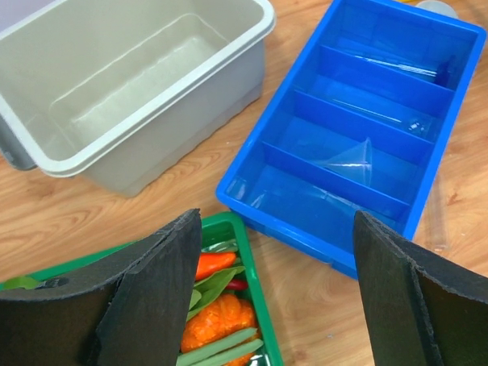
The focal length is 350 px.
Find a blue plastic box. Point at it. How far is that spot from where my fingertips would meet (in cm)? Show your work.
Where the fingertips would meet: pixel (276, 216), depth ≈ 14.9 cm
Blue plastic box: pixel (338, 156), depth ≈ 43.0 cm
Ahead = object depth - fingertip depth = 43.0 - 14.9 = 28.1 cm
Right of the fingertips ≈ 7.4 cm
Down from the fingertips ≈ -4.1 cm
Straight-line distance = √(ahead² + right² + down²) = √(28.1² + 7.4² + (-4.1)²) = 29.3 cm
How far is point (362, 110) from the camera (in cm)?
48.2
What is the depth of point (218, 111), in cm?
44.4
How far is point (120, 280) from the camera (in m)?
0.07
